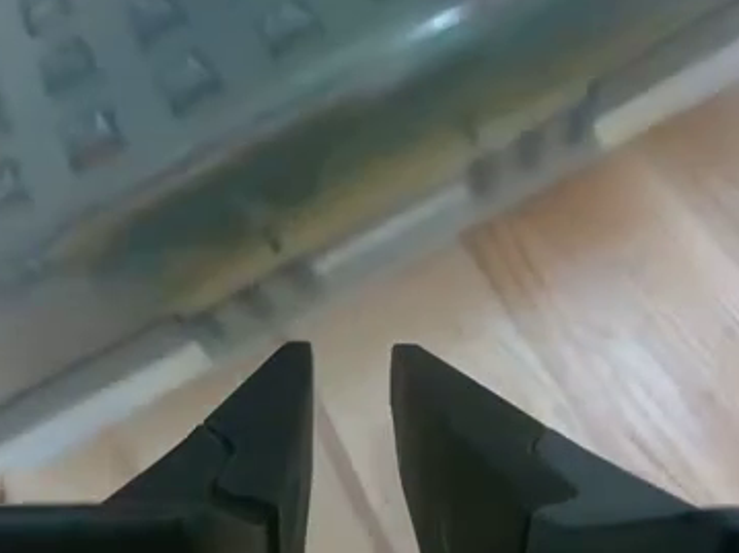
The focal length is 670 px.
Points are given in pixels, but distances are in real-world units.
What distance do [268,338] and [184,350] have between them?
24 mm

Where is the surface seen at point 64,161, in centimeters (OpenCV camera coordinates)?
(-5.0, -1.9, 10.4)

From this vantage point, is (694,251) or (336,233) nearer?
(336,233)

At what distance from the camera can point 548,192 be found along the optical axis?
15.8cm

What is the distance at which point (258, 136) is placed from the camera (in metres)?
0.102

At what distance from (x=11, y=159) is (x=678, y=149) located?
5.46 inches

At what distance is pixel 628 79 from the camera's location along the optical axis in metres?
0.124

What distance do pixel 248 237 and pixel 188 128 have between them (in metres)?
0.021

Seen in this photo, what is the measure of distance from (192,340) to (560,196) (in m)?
0.088

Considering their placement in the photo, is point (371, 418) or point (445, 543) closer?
point (445, 543)

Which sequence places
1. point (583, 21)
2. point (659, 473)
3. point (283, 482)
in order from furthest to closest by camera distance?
1. point (659, 473)
2. point (583, 21)
3. point (283, 482)

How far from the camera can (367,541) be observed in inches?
5.38

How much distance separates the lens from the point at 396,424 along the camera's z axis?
0.340 ft

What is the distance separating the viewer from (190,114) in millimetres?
104

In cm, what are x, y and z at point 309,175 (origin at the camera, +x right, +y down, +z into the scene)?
(-1.0, -1.7, 10.9)

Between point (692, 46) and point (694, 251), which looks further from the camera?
point (694, 251)

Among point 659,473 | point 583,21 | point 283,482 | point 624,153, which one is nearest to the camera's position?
point 283,482

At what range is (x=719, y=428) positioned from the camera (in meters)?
0.136

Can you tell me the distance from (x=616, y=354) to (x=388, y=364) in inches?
1.82

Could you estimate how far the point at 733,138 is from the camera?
6.15 inches

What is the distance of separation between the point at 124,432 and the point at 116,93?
8.1 cm

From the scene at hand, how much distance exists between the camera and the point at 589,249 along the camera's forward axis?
0.498ft

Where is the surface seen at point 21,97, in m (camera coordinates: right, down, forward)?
(-0.062, -0.032, 0.111)
